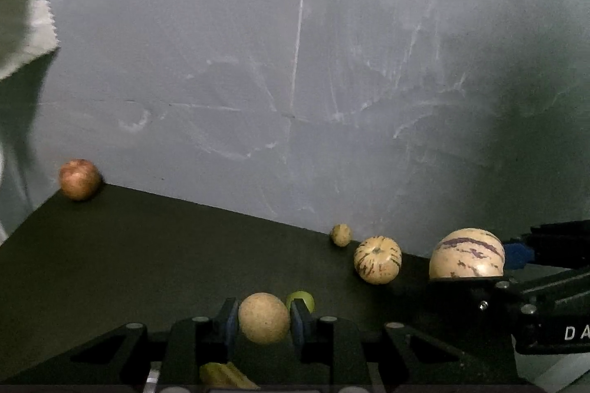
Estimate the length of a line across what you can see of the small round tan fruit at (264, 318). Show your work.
True size ≈ 2.6 cm
Endpoints: (262, 292), (266, 344)
Size in pixels = √((266 − 262)² + (344 − 292)²) = 52 px
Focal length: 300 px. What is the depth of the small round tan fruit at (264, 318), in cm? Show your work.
Depth = focal length × true size ÷ size in pixels = 300 × 2.6 ÷ 52 = 15.0 cm
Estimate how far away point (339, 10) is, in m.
0.22
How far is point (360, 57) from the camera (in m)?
0.24
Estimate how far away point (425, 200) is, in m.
0.32
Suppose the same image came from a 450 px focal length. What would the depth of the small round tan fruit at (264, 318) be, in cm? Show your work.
Depth = focal length × true size ÷ size in pixels = 450 × 2.6 ÷ 52 = 22.5 cm
